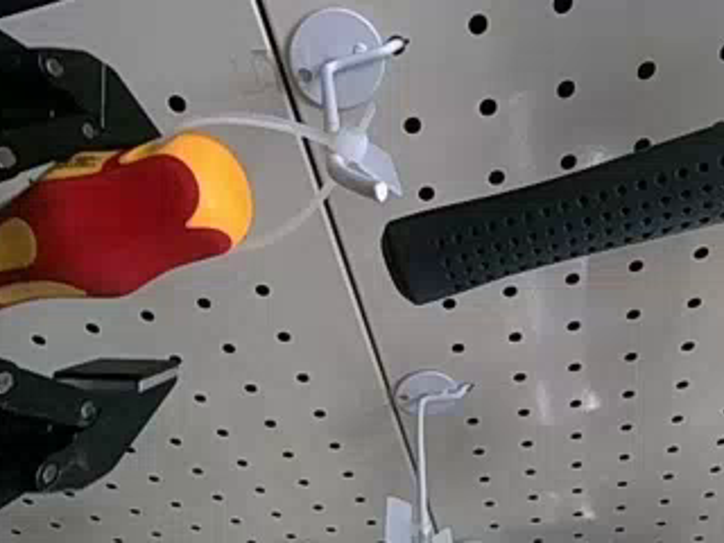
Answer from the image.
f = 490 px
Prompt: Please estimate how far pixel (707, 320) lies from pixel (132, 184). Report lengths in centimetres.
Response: about 26.3 cm

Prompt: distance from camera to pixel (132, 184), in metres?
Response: about 0.100 m

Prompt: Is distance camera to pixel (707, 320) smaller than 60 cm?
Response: yes

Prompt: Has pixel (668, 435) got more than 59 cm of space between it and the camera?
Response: no

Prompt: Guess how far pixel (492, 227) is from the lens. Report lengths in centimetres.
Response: about 12.2 cm

